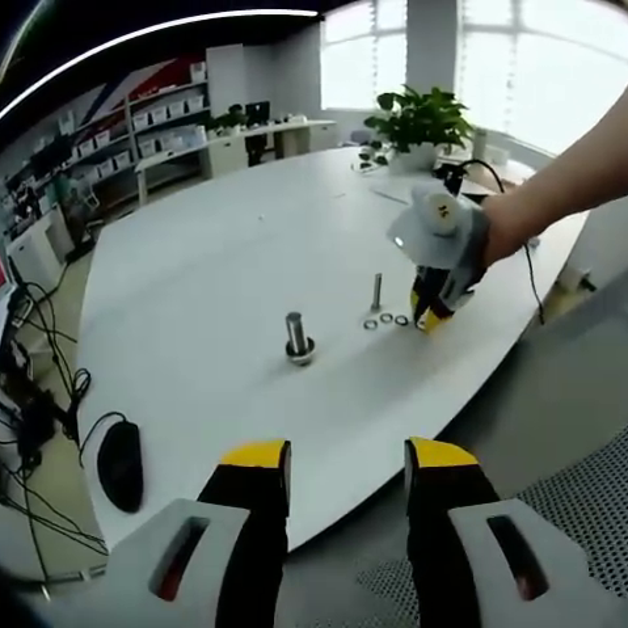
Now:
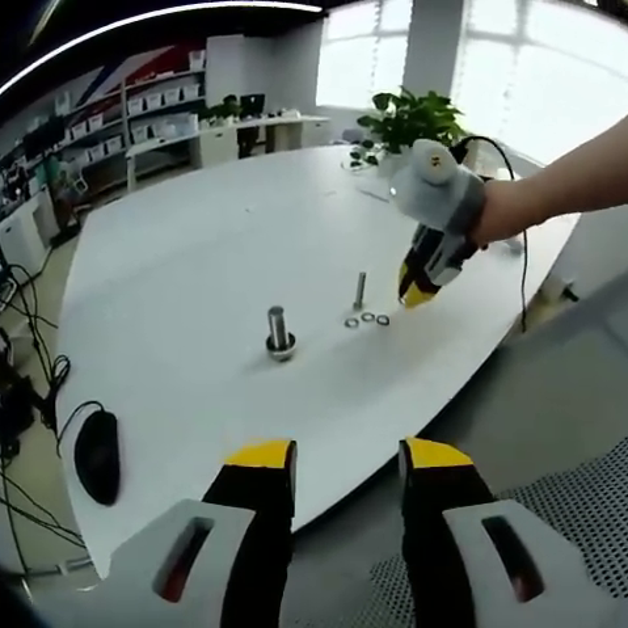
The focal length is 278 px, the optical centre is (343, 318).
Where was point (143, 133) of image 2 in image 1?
[151, 146]
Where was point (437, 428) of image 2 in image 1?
[457, 427]
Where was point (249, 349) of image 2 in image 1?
[267, 355]
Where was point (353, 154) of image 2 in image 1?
[362, 155]
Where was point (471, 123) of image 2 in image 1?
[476, 117]
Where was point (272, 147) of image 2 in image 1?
[281, 153]
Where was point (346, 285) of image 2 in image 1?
[362, 287]
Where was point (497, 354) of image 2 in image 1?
[517, 349]
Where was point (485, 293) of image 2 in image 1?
[501, 288]
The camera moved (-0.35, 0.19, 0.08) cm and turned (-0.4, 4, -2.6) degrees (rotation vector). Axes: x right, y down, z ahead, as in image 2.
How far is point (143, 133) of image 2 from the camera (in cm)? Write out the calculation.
Same point in image 1: (151, 146)
Lens distortion: too large to triangulate
Depth by eye ≈ 294.9 cm
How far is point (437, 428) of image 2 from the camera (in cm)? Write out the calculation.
Same point in image 1: (457, 427)
Lens distortion: too large to triangulate
Depth by eye ≈ 28.4 cm
